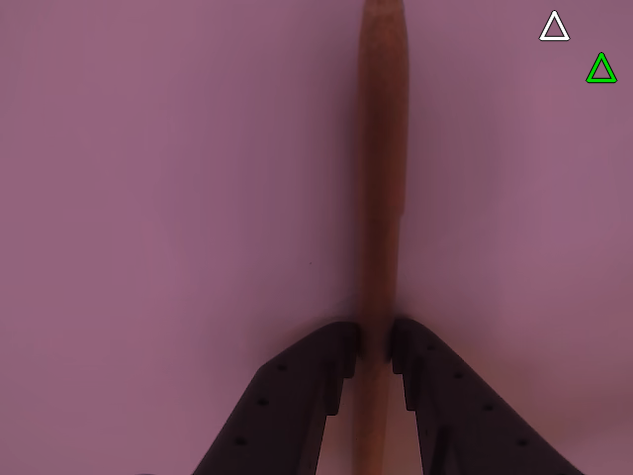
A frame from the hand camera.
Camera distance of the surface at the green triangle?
Approx. 8.9cm
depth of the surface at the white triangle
Approx. 8.8cm
